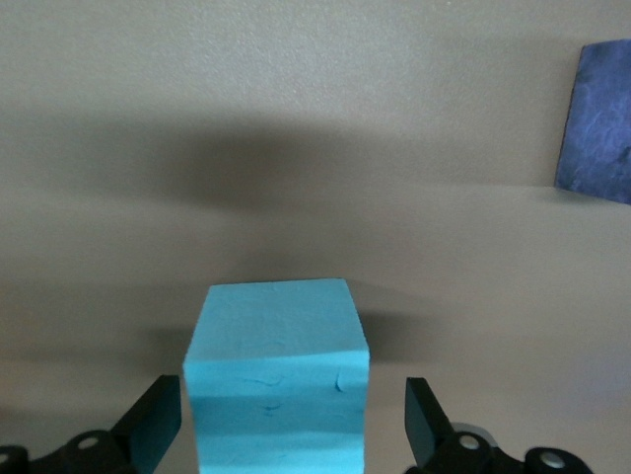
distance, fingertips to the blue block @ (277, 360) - 5 centimeters
